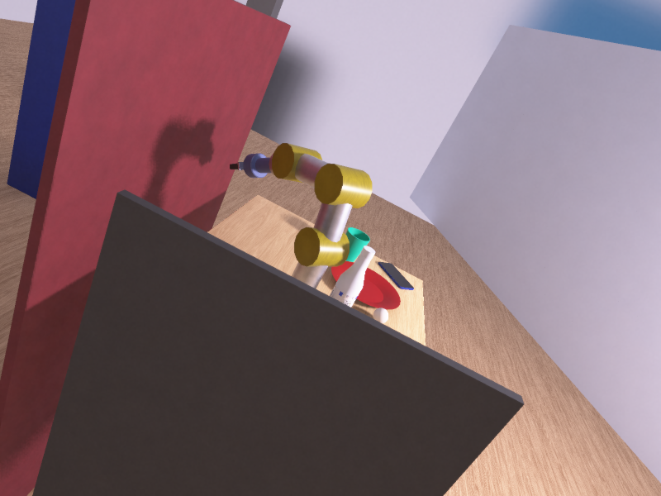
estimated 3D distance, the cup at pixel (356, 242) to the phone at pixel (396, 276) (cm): 21
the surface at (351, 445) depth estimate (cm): 78
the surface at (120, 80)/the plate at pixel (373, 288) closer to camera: surface at (120, 80)
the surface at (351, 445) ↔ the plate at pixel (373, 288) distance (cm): 66
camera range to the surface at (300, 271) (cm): 103
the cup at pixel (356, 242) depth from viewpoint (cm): 145
